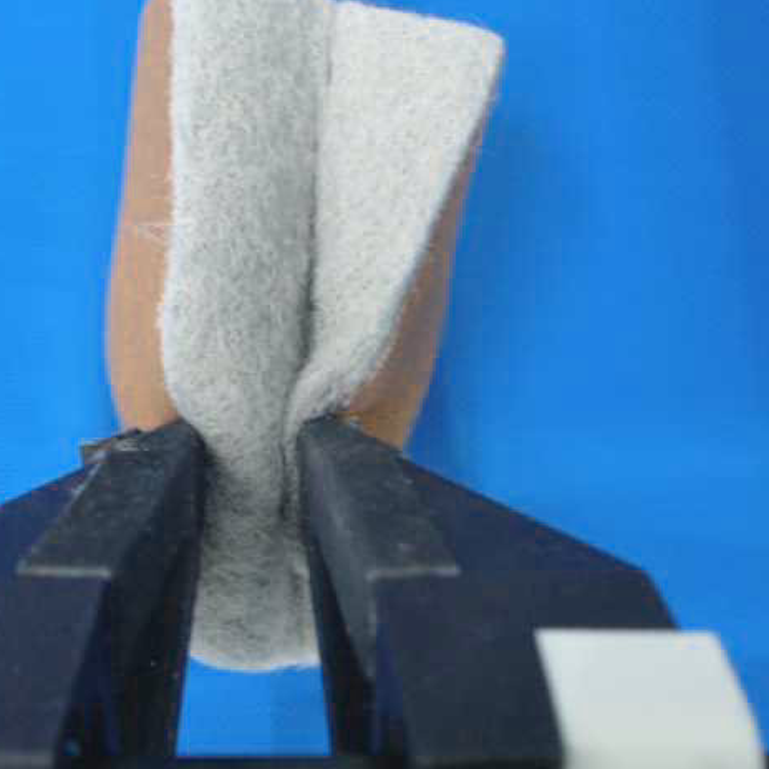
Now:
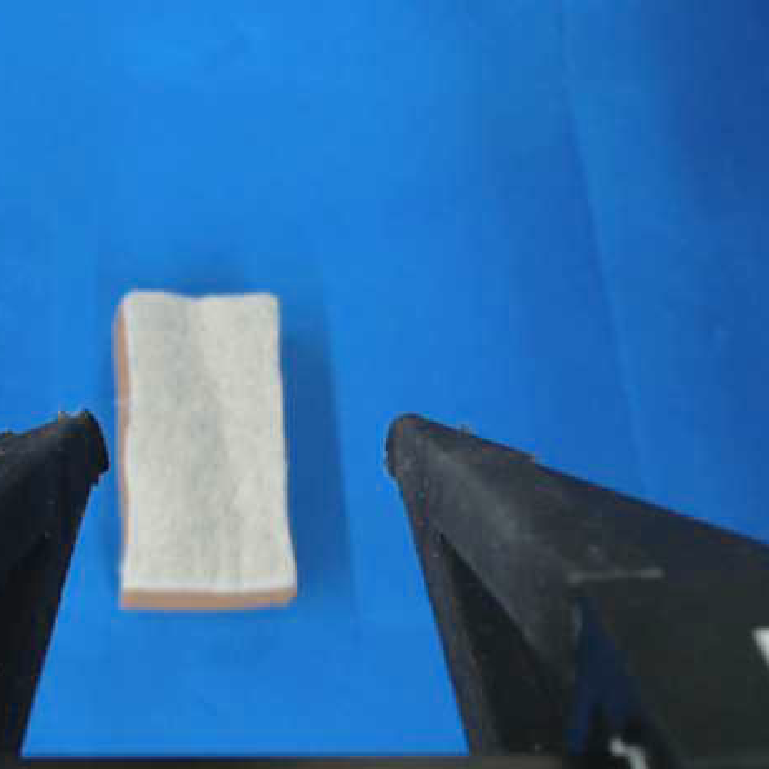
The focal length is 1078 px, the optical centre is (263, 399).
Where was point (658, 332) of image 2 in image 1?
out of view
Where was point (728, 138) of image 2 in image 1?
out of view
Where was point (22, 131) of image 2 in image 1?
out of view
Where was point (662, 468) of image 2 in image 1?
out of view
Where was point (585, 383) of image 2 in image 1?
out of view
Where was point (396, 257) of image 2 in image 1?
out of view
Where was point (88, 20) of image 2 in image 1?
out of view
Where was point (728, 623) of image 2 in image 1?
on the gripper
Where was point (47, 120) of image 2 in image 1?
out of view
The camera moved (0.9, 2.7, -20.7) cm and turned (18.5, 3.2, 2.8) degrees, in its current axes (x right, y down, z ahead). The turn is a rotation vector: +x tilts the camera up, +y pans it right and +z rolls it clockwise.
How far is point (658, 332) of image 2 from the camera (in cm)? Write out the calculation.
Match in image 1: out of view, so can't triangulate
Depth by eye ≈ 43.4 cm
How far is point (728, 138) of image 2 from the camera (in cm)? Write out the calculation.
Match in image 1: out of view, so can't triangulate
Depth by eye ≈ 47.3 cm
